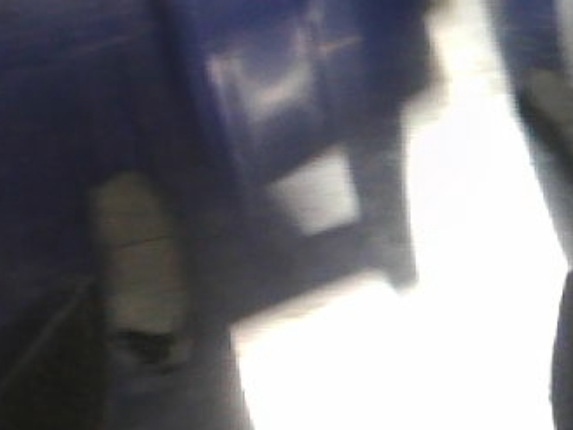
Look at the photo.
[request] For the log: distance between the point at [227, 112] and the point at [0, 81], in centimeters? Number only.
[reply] 13.1
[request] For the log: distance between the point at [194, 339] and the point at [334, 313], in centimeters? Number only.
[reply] 6.1
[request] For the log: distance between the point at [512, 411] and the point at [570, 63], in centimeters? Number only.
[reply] 25.3
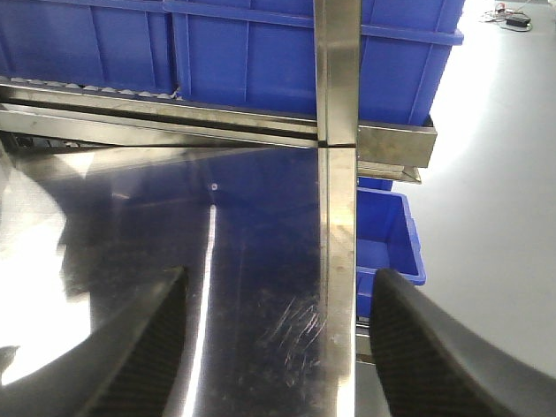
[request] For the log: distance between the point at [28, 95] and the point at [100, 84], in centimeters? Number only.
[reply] 12.6
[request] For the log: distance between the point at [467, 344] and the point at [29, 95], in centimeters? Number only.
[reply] 86.8
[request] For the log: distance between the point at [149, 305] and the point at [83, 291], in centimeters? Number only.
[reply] 42.3
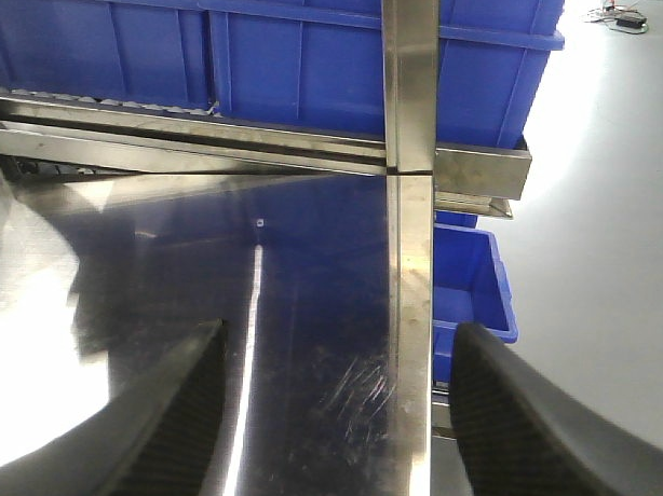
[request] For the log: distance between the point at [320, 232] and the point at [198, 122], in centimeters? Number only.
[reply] 27.9
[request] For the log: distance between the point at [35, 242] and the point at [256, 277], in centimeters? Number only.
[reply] 28.4
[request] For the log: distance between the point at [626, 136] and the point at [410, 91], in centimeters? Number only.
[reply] 220.1
